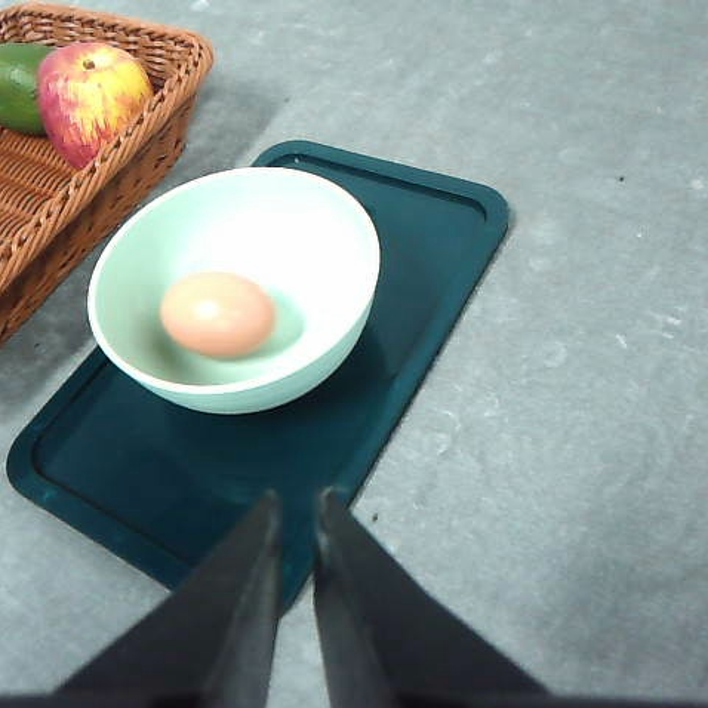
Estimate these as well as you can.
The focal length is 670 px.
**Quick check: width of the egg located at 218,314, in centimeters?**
5.5cm

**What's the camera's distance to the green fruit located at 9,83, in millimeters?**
430mm

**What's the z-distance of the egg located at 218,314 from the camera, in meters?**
0.312m

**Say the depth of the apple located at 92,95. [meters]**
0.382m

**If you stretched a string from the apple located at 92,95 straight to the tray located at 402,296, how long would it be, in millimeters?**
209mm

